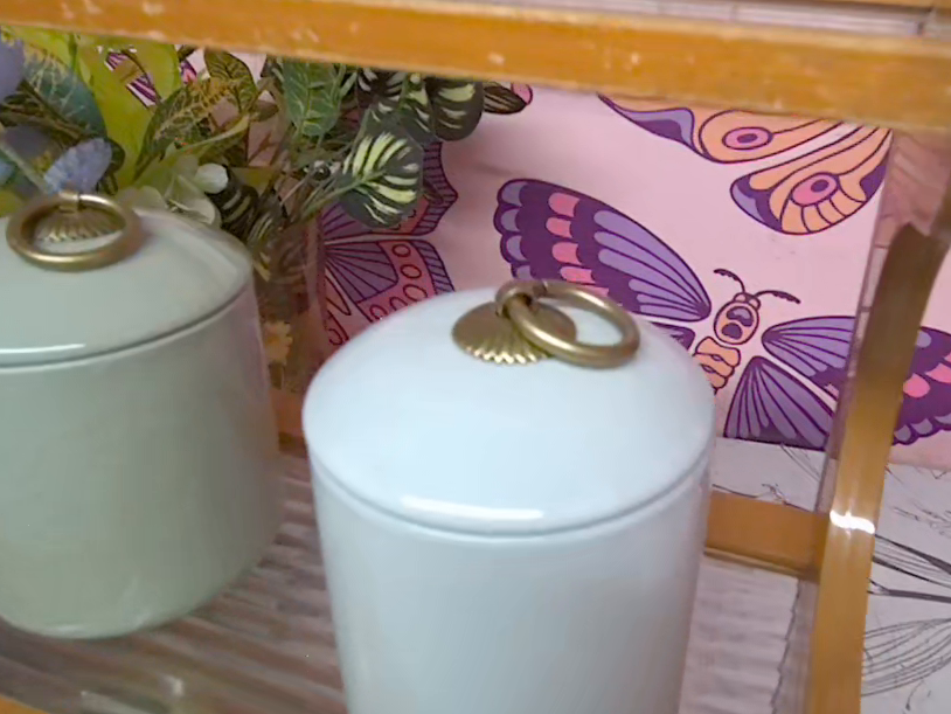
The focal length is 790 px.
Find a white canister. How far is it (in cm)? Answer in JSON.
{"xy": [514, 555], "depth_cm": 12.2}
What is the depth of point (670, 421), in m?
0.132
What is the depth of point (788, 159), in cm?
51.9
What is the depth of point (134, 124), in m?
0.411
